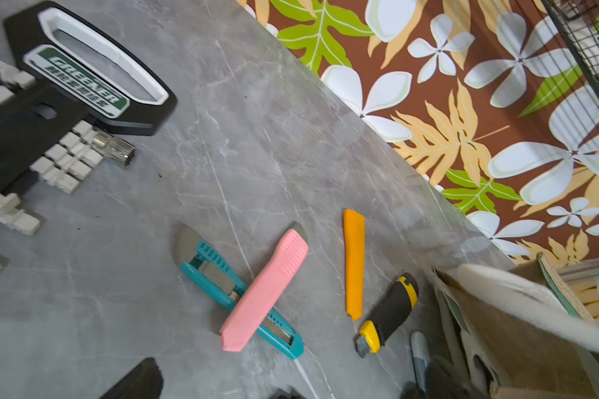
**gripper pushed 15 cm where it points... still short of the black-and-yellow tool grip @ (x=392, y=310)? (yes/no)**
Yes

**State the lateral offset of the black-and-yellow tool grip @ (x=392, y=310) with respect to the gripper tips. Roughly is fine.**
Maybe 13 cm to the right.

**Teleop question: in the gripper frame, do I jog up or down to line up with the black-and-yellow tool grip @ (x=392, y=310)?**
It's down in the gripper's frame.

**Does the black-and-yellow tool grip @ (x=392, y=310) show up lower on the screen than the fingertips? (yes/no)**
No.

